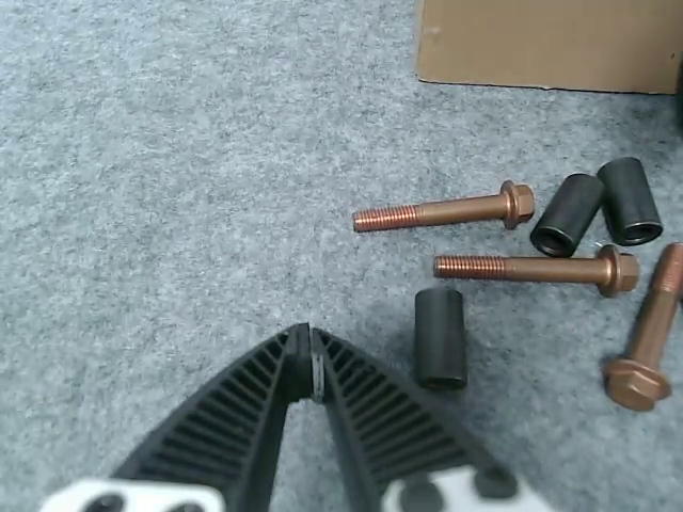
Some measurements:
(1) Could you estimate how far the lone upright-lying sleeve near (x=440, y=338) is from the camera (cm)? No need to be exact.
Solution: 14 cm.
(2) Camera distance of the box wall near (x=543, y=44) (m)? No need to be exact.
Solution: 0.19 m.
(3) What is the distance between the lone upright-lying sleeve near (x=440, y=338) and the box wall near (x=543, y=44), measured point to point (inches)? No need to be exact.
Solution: 5 in.
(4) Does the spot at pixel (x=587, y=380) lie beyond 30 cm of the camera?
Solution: No.
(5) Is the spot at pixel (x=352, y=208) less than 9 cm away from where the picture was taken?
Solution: No.
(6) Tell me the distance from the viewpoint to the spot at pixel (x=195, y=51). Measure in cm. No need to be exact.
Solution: 19 cm.
